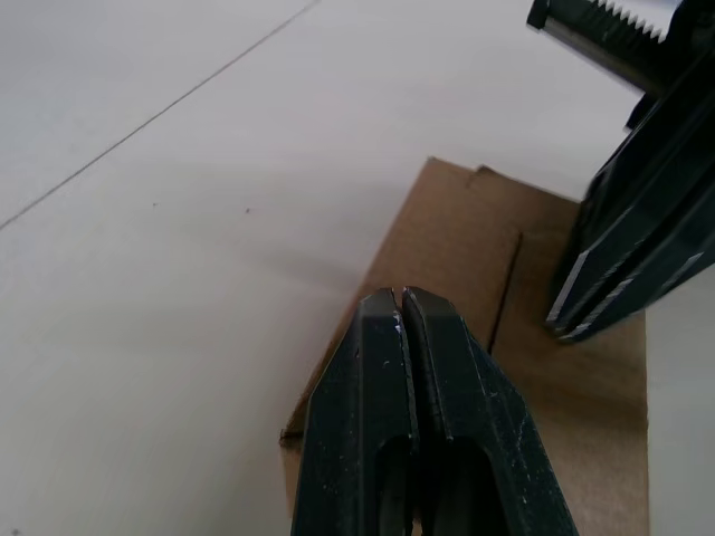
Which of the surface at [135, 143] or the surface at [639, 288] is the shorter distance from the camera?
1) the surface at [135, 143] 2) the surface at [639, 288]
2
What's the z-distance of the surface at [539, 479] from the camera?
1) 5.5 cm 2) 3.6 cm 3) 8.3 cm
1
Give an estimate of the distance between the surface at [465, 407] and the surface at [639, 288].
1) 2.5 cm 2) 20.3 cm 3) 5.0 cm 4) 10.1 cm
3
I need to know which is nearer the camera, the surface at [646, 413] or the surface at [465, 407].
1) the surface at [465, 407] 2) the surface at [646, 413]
1
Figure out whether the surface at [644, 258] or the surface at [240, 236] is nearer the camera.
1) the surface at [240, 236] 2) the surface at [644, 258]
2
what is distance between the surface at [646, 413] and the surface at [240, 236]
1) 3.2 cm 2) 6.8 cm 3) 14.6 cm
3
